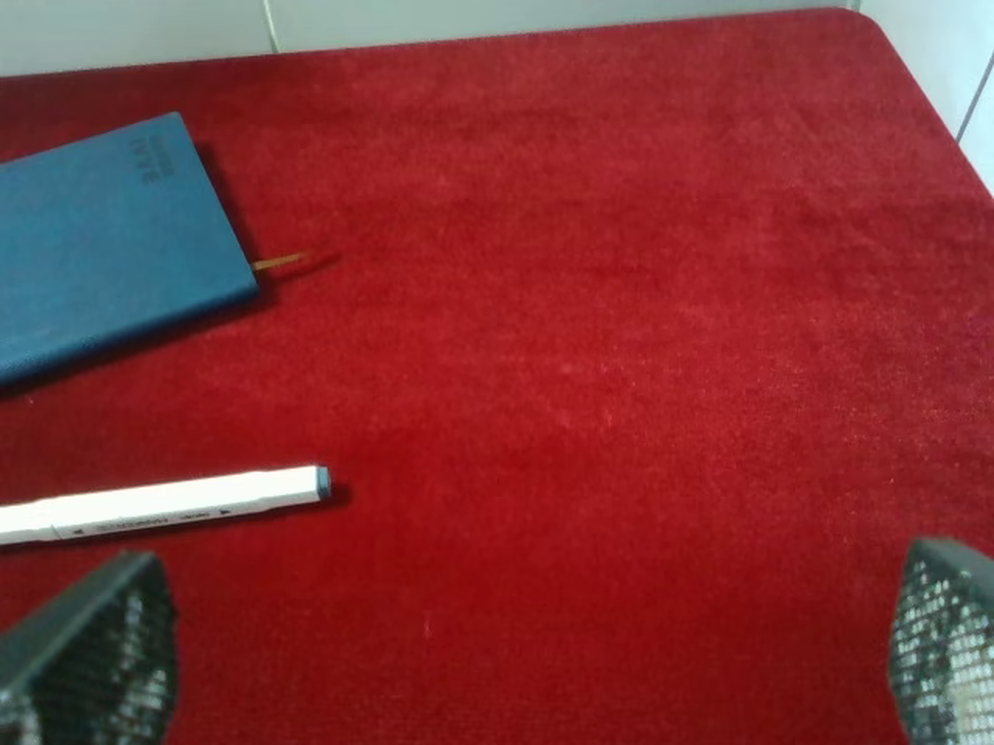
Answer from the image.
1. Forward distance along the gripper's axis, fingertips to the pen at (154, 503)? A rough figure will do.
25cm ahead.
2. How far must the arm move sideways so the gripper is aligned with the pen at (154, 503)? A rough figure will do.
15cm to the left, more or less.
